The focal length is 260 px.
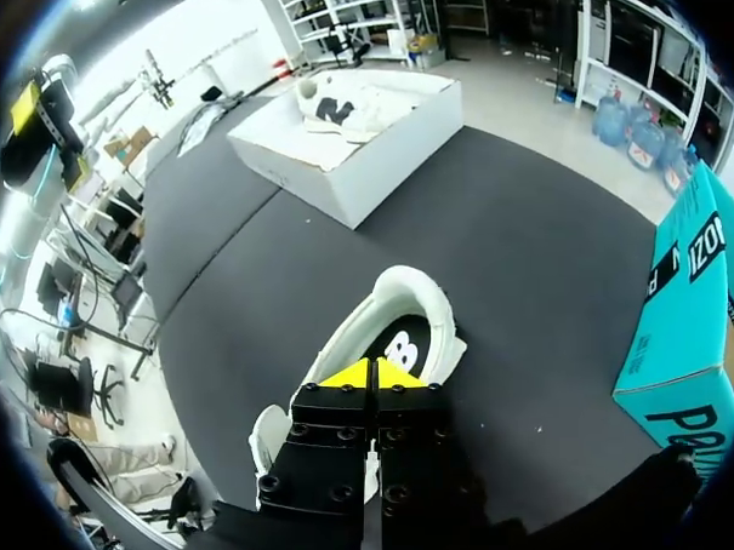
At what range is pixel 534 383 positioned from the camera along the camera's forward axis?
19.3cm

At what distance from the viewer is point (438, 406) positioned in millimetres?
74

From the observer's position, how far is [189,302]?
0.37 meters

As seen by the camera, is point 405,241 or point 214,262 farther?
point 214,262

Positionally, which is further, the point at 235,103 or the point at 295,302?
the point at 235,103

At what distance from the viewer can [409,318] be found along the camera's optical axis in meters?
0.20

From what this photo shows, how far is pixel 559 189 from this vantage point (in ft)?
0.90

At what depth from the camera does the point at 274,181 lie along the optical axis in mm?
432

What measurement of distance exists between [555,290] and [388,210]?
0.23 meters

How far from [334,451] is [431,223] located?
0.937ft

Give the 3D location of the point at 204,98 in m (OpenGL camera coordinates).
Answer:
(-1.805, 1.907, -1.883)

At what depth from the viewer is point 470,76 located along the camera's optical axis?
1982 millimetres

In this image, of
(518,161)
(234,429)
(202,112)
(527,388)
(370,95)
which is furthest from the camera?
(202,112)

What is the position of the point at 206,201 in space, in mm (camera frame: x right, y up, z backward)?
(-386, 173, -513)

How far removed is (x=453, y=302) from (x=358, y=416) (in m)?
0.20

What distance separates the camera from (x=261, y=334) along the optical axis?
30.1cm

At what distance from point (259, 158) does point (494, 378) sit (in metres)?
0.47

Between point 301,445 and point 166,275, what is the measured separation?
563 mm

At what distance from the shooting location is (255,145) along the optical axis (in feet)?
1.14

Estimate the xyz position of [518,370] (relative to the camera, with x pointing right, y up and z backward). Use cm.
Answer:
(14.5, -9.3, -20.4)

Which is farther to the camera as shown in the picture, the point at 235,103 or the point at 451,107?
the point at 235,103

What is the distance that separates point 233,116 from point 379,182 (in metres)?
0.94

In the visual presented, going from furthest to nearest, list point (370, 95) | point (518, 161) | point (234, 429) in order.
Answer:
point (370, 95)
point (518, 161)
point (234, 429)
